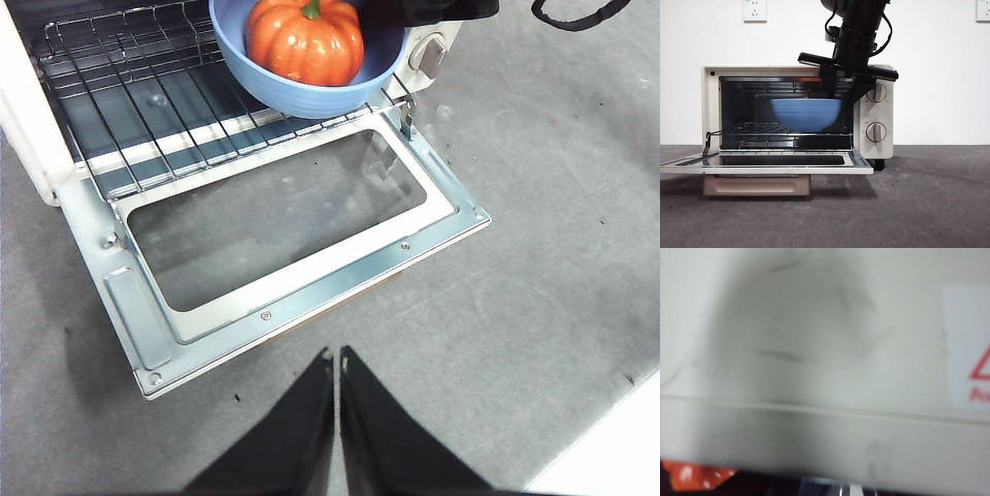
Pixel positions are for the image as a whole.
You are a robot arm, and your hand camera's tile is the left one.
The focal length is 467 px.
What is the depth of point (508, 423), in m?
0.35
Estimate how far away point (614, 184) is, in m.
0.51
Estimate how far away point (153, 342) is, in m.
0.29
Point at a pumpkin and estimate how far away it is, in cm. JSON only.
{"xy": [306, 40], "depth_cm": 29.8}
